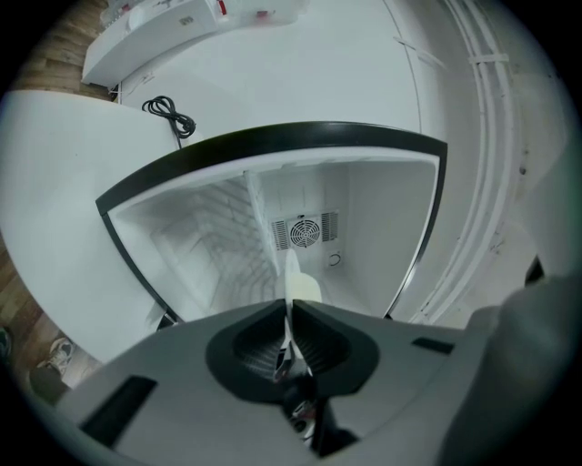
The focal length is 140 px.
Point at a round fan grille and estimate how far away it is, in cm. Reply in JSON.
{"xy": [304, 233], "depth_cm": 35.5}
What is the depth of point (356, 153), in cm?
10.3
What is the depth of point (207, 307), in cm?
24.9
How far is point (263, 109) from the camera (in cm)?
37.0
